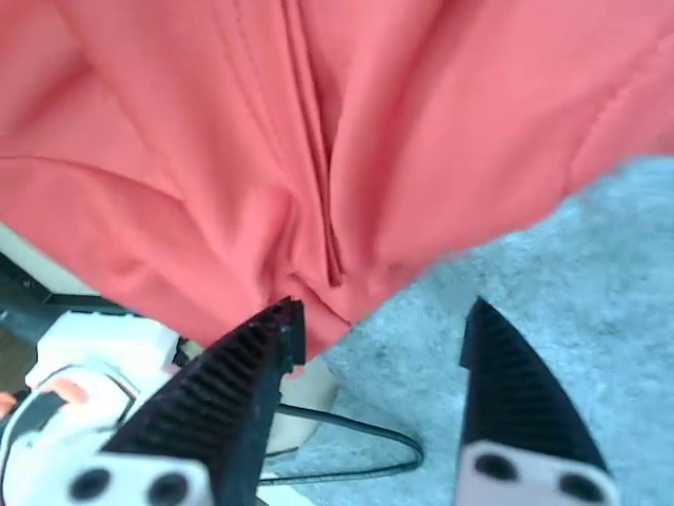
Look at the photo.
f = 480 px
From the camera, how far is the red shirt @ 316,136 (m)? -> 0.116 m
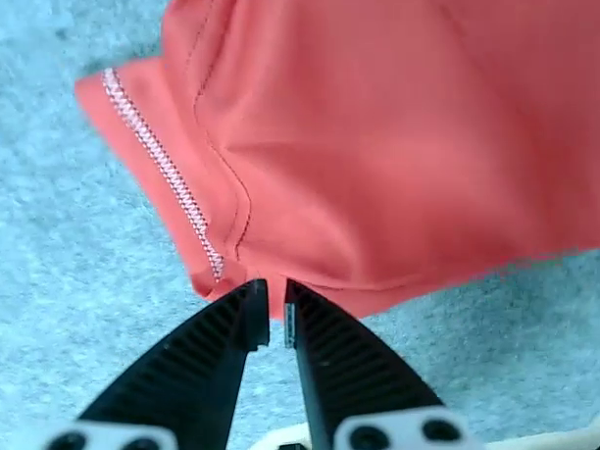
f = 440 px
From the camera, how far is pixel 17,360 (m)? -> 0.229 m
